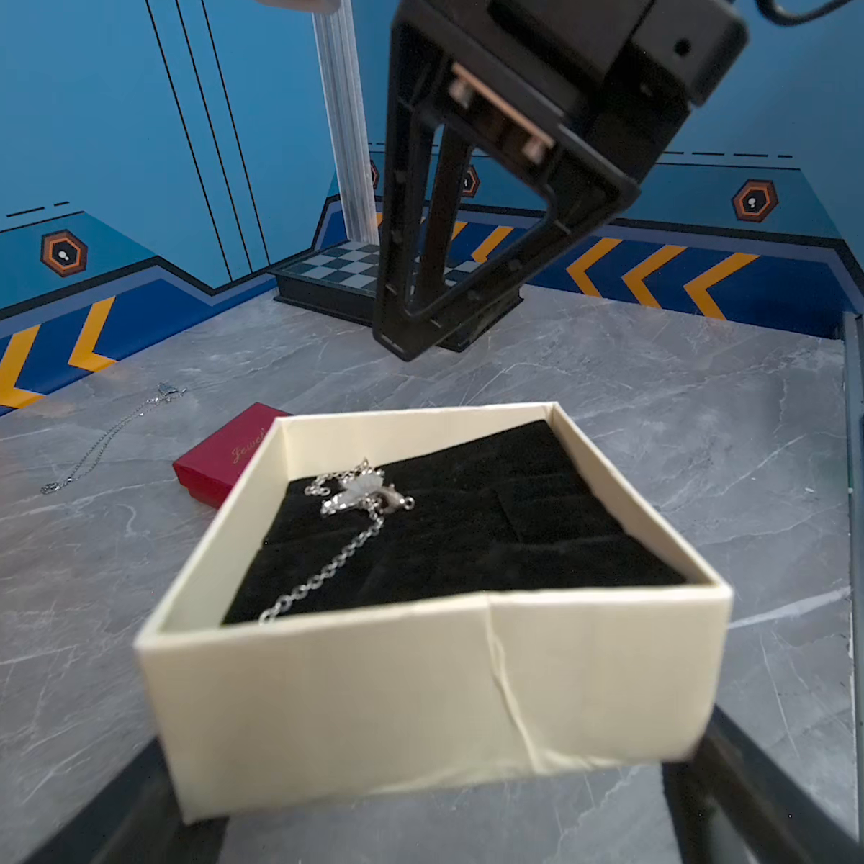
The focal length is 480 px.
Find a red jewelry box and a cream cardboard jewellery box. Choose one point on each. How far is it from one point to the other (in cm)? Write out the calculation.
Red jewelry box: at (209, 469), depth ≈ 34.7 cm
Cream cardboard jewellery box: at (469, 688), depth ≈ 6.4 cm
Offset in the image plane ≈ 17.5 cm
Depth offset = 34.7 - 6.4 = 28.3 cm
Distance = √(offset in the image plane² + depth offset²) = √(17.5² + 28.3²) = 33.3 cm
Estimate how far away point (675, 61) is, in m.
0.10
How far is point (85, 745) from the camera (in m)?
0.24
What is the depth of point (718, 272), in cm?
61.8
